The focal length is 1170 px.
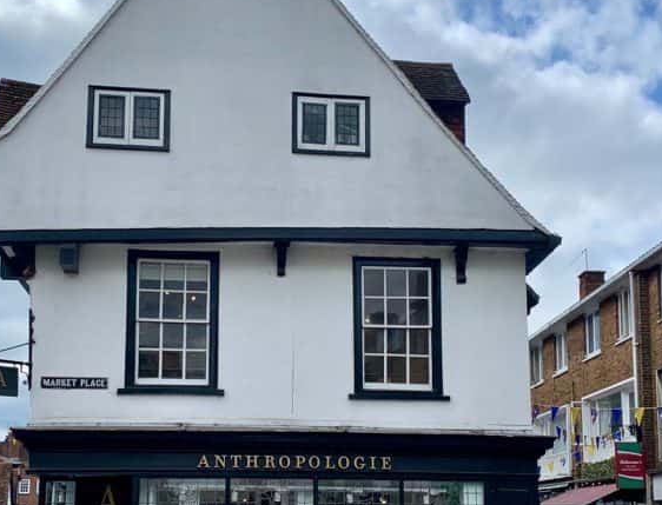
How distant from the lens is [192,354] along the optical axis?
53.7ft

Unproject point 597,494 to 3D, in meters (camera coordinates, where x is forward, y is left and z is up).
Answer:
(28.40, -6.46, -5.89)

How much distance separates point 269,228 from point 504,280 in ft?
11.7

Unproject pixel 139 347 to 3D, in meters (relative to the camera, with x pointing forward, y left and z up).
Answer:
(16.28, 2.69, -1.34)

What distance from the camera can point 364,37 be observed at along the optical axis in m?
17.6

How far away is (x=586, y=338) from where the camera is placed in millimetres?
34149

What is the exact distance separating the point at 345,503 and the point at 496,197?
4.96 meters

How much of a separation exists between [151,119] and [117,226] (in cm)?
176

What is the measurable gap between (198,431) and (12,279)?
444 centimetres

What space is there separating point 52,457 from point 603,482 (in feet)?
59.8

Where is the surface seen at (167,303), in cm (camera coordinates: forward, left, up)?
(1653, 233, -72)

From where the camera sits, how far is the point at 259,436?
1584cm

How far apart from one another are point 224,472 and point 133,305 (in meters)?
2.68

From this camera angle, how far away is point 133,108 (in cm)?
1701

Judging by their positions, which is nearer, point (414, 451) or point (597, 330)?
point (414, 451)

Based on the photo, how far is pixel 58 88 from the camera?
16856 mm

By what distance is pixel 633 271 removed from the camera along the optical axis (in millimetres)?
28540

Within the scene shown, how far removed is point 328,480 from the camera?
16029mm

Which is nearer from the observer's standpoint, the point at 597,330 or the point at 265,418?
the point at 265,418

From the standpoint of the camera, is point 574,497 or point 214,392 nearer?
point 214,392

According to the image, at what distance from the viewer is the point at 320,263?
1682 cm
